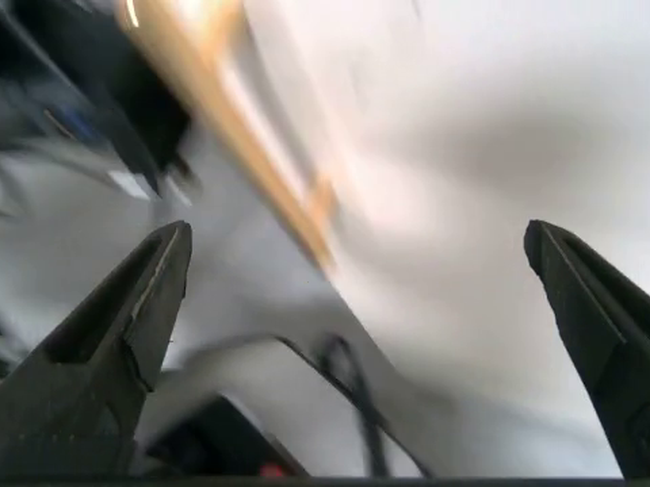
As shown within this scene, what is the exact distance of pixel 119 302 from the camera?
0.10 m

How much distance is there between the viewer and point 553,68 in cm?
25.8

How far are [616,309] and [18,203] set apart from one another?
74.6 centimetres

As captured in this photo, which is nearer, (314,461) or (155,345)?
(155,345)

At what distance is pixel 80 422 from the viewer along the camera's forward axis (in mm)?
73

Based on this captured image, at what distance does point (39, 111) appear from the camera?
24.3 cm

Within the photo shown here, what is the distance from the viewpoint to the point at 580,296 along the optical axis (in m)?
0.10

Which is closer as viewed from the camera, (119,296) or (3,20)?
(119,296)

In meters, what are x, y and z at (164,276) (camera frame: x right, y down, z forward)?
(-0.041, 0.008, 0.112)

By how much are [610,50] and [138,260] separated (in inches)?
9.96

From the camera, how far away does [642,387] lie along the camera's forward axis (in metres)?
0.08

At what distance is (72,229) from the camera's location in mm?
691

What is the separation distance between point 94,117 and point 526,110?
0.26 meters

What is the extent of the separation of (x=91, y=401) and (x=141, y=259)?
42mm

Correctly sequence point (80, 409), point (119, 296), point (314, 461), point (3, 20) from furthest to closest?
point (314, 461) → point (3, 20) → point (119, 296) → point (80, 409)

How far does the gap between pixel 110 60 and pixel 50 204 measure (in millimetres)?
516

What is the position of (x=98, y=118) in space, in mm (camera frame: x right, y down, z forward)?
(-122, -68, 238)

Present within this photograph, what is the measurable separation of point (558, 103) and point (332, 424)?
0.41m

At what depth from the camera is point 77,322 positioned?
9.1cm

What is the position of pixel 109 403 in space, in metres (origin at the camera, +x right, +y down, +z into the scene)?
(-0.041, 0.031, 0.085)

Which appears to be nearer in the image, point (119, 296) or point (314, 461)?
point (119, 296)

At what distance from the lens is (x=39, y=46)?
0.719 feet

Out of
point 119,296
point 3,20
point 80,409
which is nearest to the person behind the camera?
point 80,409
